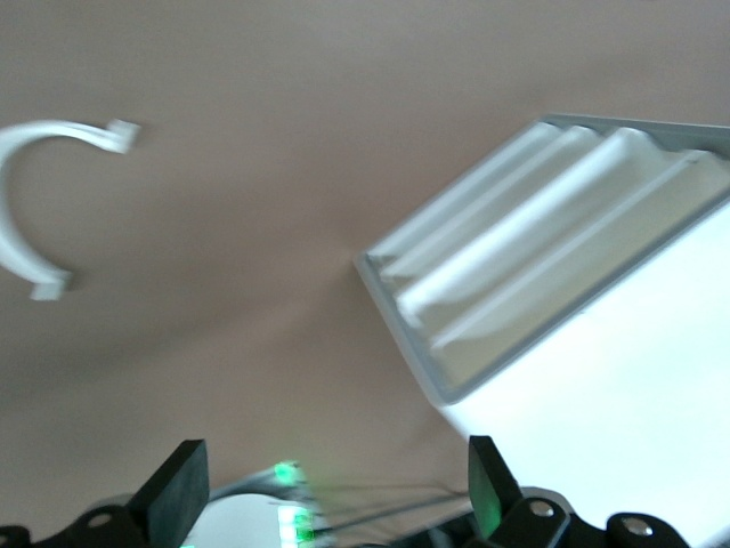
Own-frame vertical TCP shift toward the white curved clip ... up
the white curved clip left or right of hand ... left
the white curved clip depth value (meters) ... 0.427
